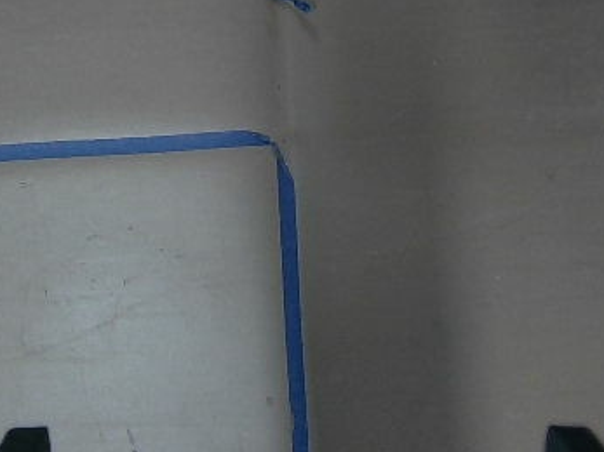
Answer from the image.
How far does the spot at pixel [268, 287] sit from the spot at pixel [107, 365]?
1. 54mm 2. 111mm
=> 2
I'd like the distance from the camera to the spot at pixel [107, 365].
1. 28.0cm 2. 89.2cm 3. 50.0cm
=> 3
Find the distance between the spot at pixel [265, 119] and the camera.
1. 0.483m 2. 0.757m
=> 1
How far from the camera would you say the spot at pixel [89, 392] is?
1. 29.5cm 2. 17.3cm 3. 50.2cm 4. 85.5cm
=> 3
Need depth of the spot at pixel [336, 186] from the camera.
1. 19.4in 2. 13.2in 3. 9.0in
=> 1
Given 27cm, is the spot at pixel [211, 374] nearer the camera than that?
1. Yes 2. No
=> 2
